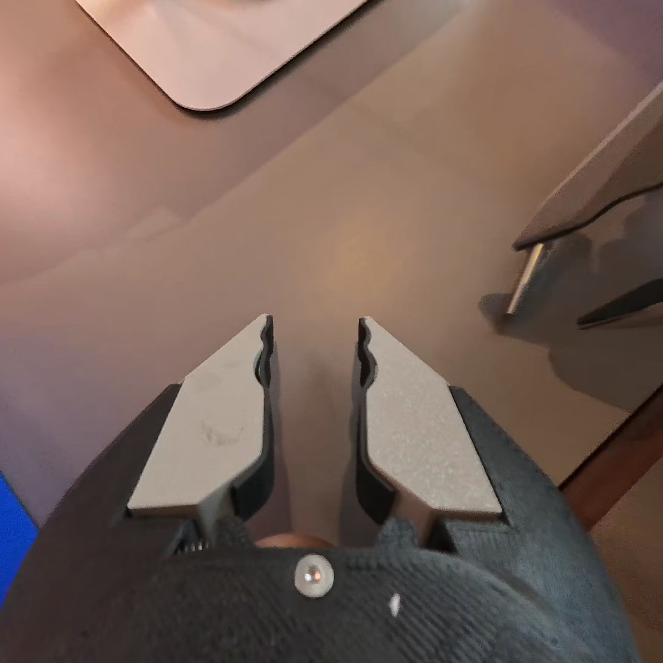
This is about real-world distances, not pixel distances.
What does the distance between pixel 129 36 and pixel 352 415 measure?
0.898 ft

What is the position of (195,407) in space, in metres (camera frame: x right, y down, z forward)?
(-0.036, 0.020, 0.083)

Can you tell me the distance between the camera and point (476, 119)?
0.655 ft

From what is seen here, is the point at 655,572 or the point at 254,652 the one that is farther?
the point at 655,572

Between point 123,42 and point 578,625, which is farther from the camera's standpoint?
point 123,42

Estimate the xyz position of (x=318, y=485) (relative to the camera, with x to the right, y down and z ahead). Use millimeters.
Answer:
(-7, 74, 151)

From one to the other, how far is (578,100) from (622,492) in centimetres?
21.1

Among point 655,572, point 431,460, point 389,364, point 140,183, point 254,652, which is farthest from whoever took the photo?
point 140,183

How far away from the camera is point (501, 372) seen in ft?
0.538

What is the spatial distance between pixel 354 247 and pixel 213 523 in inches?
5.89

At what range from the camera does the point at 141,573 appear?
0.046m

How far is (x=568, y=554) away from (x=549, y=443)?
11.8 cm

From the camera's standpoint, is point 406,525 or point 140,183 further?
point 140,183

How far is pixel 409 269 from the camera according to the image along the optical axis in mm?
178

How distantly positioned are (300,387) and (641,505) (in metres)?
0.163

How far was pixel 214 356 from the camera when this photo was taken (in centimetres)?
10.3

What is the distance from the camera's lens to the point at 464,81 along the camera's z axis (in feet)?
0.676

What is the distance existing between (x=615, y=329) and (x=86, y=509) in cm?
22.0

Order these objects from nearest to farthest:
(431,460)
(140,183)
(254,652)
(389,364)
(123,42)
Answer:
1. (254,652)
2. (431,460)
3. (389,364)
4. (140,183)
5. (123,42)

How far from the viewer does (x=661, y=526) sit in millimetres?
147

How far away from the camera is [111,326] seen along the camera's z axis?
0.171m

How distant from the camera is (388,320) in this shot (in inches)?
6.74

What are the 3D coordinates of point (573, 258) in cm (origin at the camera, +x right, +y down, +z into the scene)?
(12.5, -3.7, 17.8)
